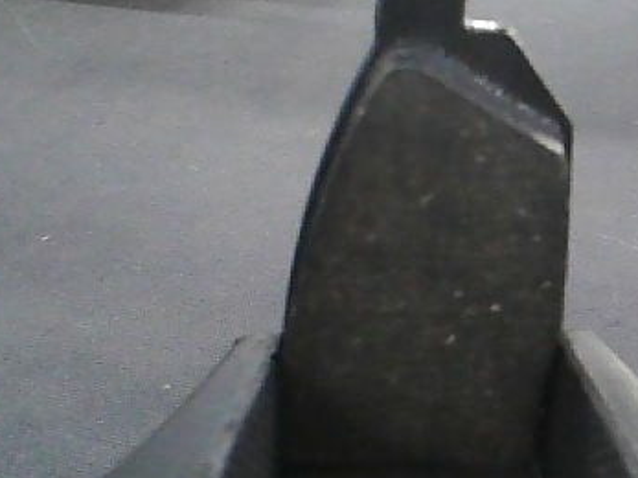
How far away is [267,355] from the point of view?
11.0 cm

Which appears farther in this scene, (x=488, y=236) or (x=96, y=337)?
(x=96, y=337)

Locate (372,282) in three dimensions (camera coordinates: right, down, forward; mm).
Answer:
(7, 6, 119)

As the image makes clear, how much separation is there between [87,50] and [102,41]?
0.024m

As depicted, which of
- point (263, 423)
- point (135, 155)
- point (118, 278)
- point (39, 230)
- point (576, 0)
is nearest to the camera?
point (263, 423)

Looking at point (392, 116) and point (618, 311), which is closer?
point (392, 116)

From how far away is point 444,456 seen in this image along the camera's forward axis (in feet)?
0.438

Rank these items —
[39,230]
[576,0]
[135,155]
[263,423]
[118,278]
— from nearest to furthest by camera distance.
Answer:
[263,423], [118,278], [39,230], [135,155], [576,0]

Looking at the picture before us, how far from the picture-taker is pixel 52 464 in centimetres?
46.5

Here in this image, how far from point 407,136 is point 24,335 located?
475 mm

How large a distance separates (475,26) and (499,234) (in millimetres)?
28

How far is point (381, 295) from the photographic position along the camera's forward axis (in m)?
0.119

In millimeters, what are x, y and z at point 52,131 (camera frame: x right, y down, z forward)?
(-216, -89, 767)

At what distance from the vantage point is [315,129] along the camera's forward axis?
29.32 inches

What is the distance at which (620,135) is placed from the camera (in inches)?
28.26

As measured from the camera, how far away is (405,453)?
13.4cm

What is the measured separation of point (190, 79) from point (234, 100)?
0.214ft

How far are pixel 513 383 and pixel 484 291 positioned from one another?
16mm

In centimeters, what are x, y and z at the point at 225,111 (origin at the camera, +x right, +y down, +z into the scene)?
(-8.0, -11.0, 78.6)

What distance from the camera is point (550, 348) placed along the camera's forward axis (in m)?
0.125

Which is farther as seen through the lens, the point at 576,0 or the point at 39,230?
the point at 576,0

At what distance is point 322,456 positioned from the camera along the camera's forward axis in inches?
5.36

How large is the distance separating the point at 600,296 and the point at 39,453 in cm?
32.1
